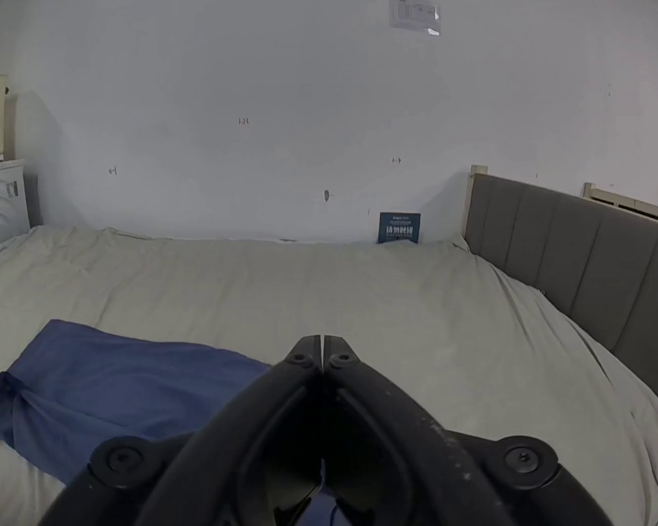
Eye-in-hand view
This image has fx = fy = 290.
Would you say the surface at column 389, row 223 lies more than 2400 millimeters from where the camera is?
No.
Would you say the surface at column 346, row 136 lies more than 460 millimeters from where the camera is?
Yes.
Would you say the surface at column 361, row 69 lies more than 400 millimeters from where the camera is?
Yes.
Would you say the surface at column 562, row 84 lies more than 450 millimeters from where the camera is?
Yes.
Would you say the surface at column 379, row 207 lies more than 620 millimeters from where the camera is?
Yes.
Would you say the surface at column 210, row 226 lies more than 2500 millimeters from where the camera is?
No.
